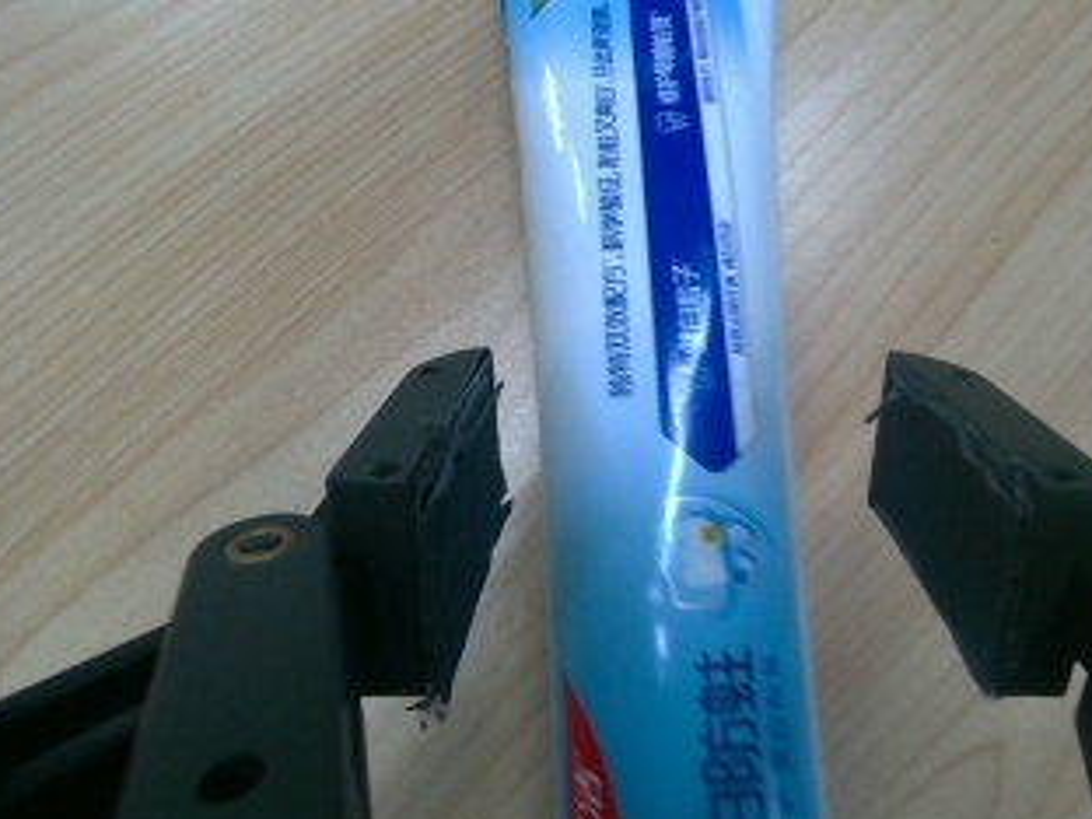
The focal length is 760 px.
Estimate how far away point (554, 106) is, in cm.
12.5
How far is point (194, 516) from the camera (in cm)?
13.2
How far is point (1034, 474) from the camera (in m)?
0.075
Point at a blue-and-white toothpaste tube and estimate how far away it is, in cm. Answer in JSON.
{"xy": [642, 75], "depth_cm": 12.3}
